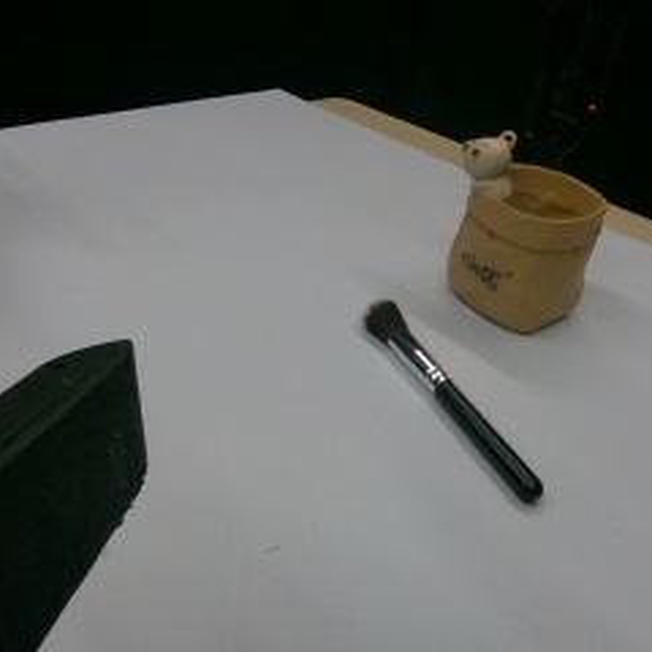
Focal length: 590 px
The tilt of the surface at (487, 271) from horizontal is 90°.
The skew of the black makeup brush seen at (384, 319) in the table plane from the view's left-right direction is 64°.
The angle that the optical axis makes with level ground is 37°.
